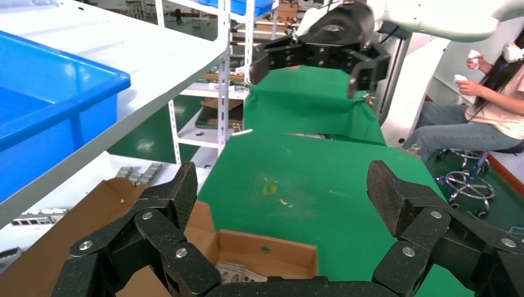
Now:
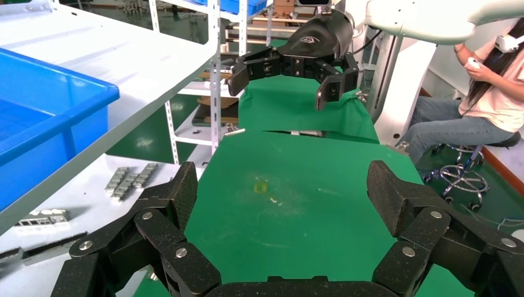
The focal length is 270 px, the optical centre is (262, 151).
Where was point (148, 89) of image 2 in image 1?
[156, 84]
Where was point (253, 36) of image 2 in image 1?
[257, 39]
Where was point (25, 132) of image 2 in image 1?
[30, 115]
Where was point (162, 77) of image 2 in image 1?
[172, 70]
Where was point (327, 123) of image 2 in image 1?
[334, 126]
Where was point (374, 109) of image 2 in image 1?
[379, 114]
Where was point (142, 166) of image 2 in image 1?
[146, 166]
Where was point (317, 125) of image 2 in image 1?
[324, 128]
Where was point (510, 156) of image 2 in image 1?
[515, 163]
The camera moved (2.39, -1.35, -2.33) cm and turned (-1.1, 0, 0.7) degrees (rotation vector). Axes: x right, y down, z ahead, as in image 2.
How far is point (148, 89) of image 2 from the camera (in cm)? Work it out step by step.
Same point in image 1: (156, 84)
Lens distortion: small
Without the rotation = (156, 84) rotated by (1.1, 0, -0.7) degrees = (155, 80)
Disparity in y = 80 - 89 = -9 px, too small to triangulate
Depth ≈ 47.5 cm
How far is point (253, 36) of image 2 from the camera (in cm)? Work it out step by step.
Same point in image 1: (257, 39)
Lens distortion: small
Without the rotation = (257, 39) rotated by (1.1, 0, -0.7) degrees = (256, 33)
Disparity in x = 256 - 253 = 3 px, too small to triangulate
Depth ≈ 252.5 cm
